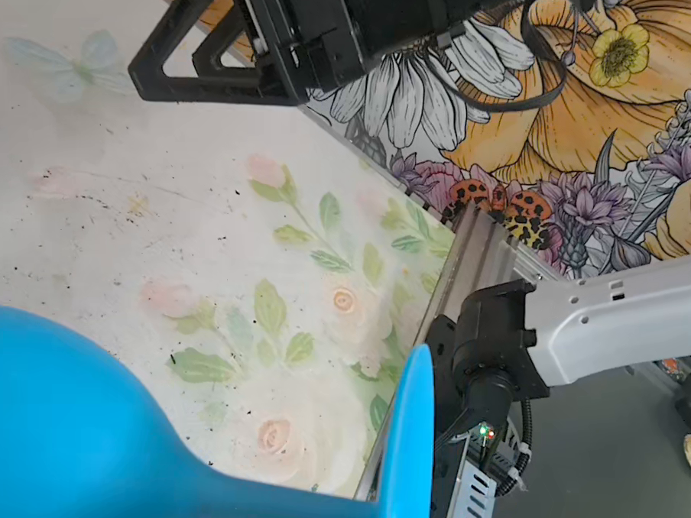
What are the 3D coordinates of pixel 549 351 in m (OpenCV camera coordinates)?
(0.149, 0.063, 0.362)

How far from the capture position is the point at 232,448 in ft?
1.288

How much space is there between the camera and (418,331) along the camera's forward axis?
54.3cm

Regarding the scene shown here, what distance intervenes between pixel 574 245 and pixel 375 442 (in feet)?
1.350

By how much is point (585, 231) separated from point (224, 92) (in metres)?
0.578

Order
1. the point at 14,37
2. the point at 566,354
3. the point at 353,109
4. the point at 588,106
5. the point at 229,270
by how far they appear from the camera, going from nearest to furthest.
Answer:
1. the point at 566,354
2. the point at 229,270
3. the point at 14,37
4. the point at 588,106
5. the point at 353,109

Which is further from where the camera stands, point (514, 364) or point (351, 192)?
point (351, 192)

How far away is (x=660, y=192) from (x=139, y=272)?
58.4 cm

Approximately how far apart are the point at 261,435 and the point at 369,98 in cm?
44.9

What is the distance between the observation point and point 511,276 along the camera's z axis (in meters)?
0.666

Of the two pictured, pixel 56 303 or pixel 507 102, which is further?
pixel 507 102

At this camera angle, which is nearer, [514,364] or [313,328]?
[514,364]

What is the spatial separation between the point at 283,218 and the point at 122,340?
0.201m

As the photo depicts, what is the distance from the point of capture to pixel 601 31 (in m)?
0.543

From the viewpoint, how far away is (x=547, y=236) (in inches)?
27.49

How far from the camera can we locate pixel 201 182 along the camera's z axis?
0.519 m

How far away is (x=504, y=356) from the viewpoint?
0.381 metres

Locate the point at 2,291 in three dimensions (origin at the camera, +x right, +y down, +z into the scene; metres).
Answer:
(-0.243, 0.023, 0.384)

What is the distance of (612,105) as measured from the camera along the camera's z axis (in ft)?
1.892

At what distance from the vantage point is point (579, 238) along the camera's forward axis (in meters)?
0.682

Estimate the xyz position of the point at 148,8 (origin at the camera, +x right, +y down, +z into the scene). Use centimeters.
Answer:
(-22.3, -26.7, 62.2)

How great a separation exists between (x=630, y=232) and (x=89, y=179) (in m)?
0.619

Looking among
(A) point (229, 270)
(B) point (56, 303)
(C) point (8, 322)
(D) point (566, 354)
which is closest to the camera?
(C) point (8, 322)
